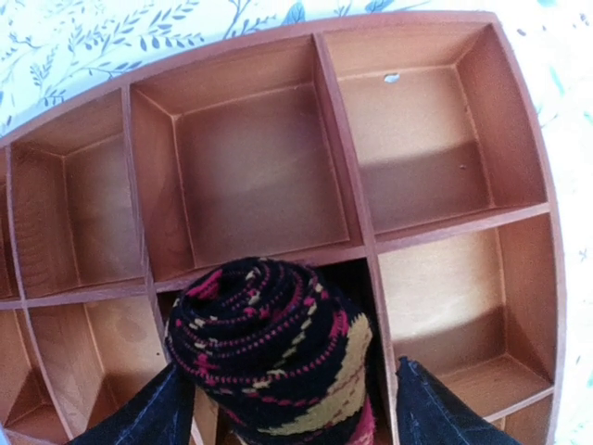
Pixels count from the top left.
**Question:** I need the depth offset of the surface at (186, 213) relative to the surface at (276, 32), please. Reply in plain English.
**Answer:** It's 49 mm farther away.

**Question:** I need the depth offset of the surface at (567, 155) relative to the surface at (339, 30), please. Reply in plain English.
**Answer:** It's 37 mm farther away.

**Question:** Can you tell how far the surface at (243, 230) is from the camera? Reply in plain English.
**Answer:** Roughly 159 mm from the viewpoint.

